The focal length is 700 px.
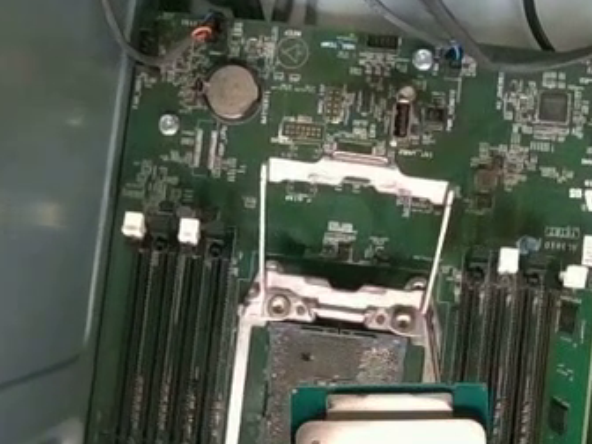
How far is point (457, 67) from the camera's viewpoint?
261mm

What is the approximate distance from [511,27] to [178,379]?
0.621 feet

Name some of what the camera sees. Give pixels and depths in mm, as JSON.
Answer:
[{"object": "green motherboard", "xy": [585, 127], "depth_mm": 258}, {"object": "cpu cover", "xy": [323, 173], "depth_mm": 267}]

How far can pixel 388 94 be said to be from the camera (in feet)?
0.874

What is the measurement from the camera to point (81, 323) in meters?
0.263

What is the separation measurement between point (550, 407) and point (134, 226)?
0.161 m

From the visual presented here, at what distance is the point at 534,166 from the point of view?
0.851 ft

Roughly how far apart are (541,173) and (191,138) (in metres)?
0.135

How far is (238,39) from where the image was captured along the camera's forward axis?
0.273m

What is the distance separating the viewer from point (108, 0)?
239 millimetres

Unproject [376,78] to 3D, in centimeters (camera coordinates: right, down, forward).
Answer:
(3.1, -5.5, 26.7)

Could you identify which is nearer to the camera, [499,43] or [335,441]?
[335,441]

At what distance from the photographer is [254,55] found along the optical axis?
0.272m

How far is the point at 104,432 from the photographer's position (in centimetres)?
27.1

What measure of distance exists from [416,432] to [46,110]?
0.471 ft

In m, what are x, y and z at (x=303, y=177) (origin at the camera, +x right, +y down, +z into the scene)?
(0.003, -0.017, 0.267)

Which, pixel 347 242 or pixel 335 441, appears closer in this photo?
pixel 335 441
